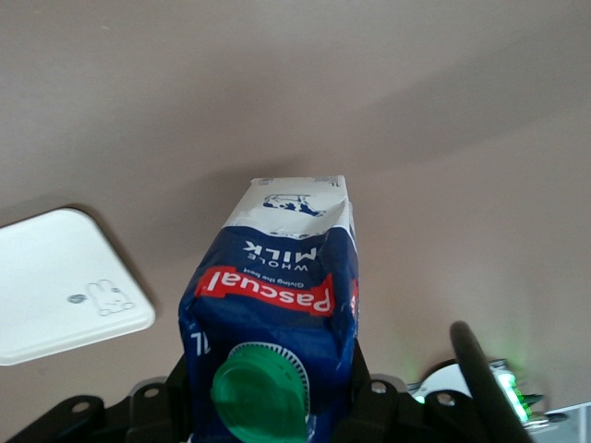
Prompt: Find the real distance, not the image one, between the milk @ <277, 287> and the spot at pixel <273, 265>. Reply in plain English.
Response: Just about 1.6 cm.

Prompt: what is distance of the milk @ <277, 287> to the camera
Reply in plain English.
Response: Its depth is about 12.9 cm.

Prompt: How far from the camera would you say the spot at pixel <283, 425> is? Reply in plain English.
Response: Around 10.8 cm.

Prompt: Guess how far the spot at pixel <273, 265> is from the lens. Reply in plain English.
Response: The spot at pixel <273, 265> sits about 14.4 cm away.

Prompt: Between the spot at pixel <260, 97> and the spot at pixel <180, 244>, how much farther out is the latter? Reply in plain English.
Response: Just about 9.3 cm.

